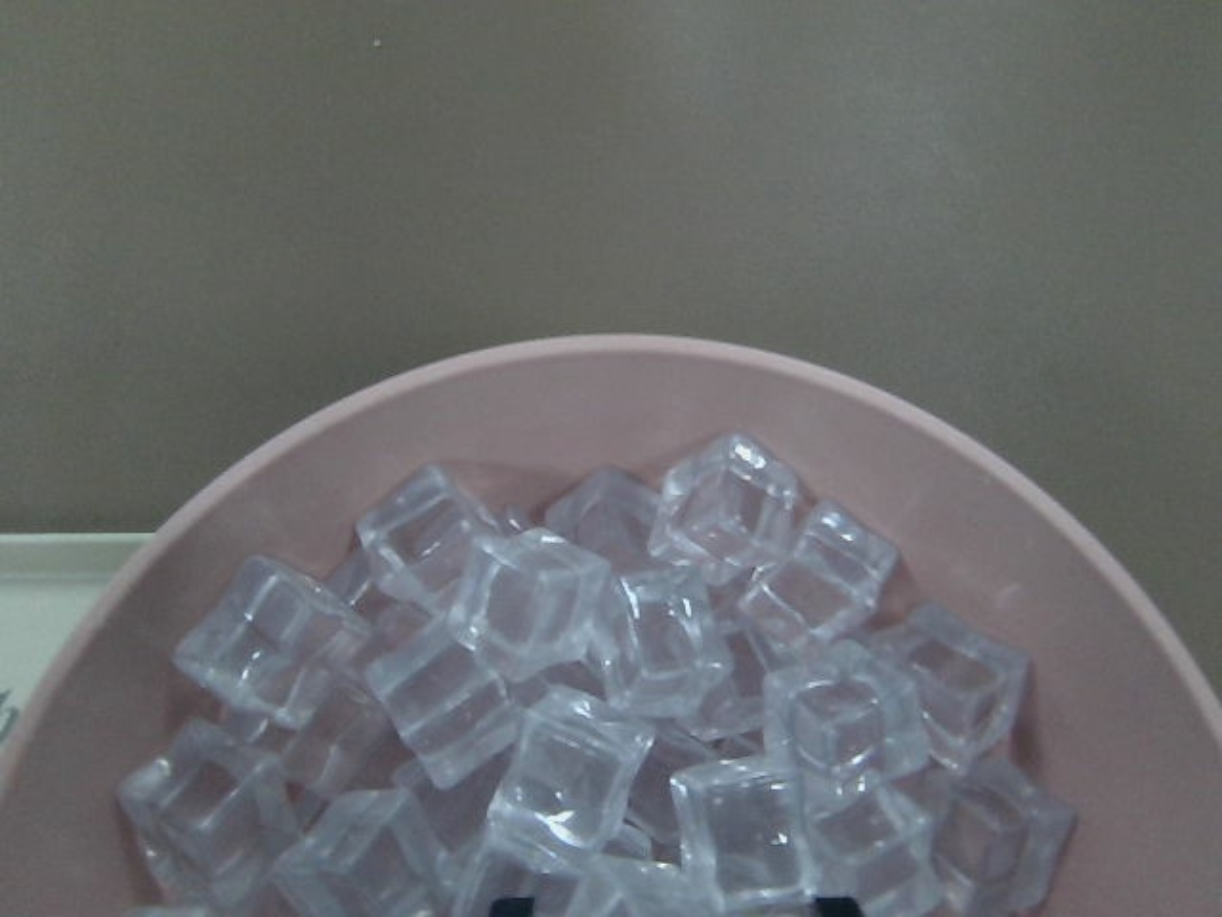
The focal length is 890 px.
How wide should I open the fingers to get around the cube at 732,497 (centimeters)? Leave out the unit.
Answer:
2.9
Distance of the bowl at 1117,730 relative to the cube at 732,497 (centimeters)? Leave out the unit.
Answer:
8.1
